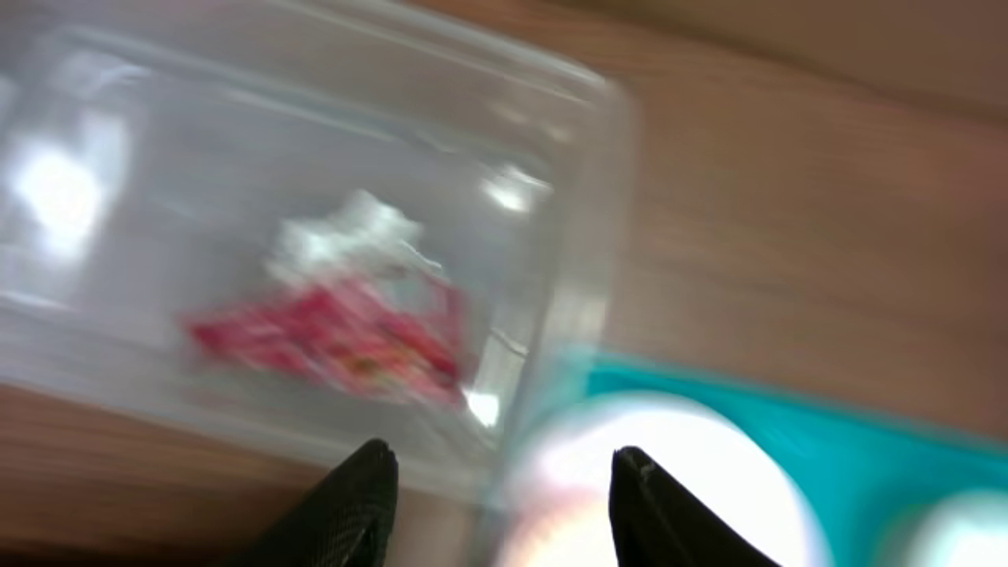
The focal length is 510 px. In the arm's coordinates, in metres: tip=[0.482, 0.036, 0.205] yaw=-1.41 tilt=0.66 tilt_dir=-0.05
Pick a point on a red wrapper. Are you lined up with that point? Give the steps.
Red wrapper: pixel (339, 339)
Spot straight below the gripper: (444, 409)
Gap right in the image ≈ -0.061 m
Gap up in the image ≈ 0.038 m
Image right, in the arm's axes = (cos(yaw), sin(yaw)) = (cos(-1.41), sin(-1.41)) = (0.160, -0.987)
Image up, in the arm's axes = (-sin(yaw), cos(yaw)) = (0.987, 0.160)
Move = gap right · image right + gap up · image up = -0.061 · (0.160, -0.987) + 0.038 · (0.987, 0.160) = (0.028, 0.066) m
Target = tip + move = (0.482, 0.036) + (0.028, 0.066) = (0.510, 0.102) m
Distance to move = √(0.028² + 0.066²) = 0.072 m
Lined up (within 0.02 m)? 0.072 ≥ 0.02, so no
